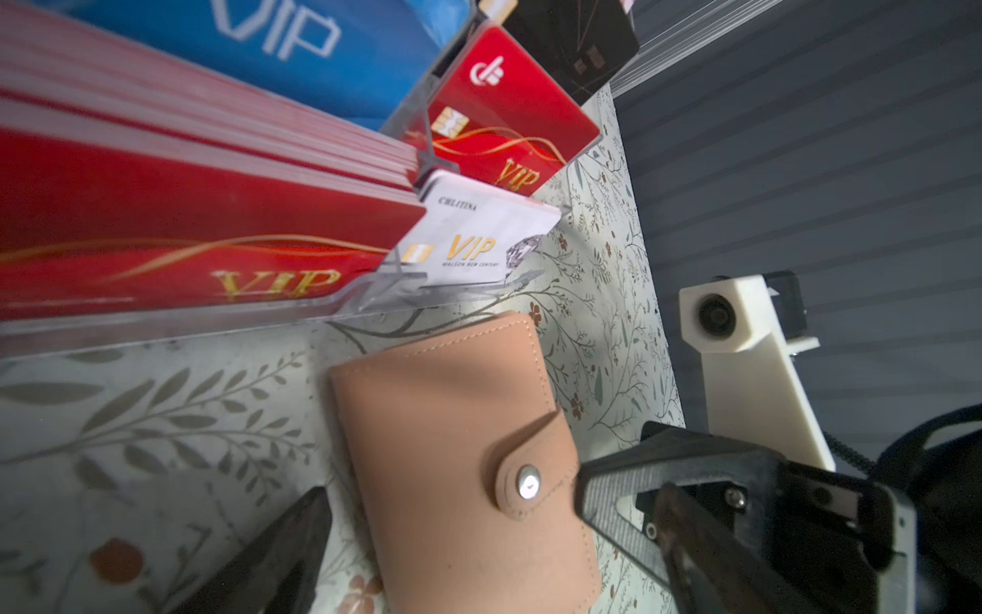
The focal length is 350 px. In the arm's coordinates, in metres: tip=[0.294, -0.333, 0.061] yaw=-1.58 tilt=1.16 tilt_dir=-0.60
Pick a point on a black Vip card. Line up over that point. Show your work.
Black Vip card: at (578, 37)
Where the gripper would land: (433, 502)
Error right in the image ≈ 0.000 m
Error up in the image ≈ 0.145 m
Image right, in the arm's axes = (cos(yaw), sin(yaw)) = (cos(-1.58), sin(-1.58)) = (-0.009, -1.000)
Image up, in the arm's axes = (-sin(yaw), cos(yaw)) = (1.000, -0.009)
Move = error right * image right + error up * image up = 0.000 * (-0.009, -1.000) + 0.145 * (1.000, -0.009) = (0.145, -0.001) m
Goal = tip + move = (0.294, -0.333) + (0.145, -0.001) = (0.439, -0.334) m
Length of the move = sqrt(0.145^2 + (-0.001)^2) = 0.145 m
Already lined up (within 0.02 m)? 0.145 >= 0.02, so no
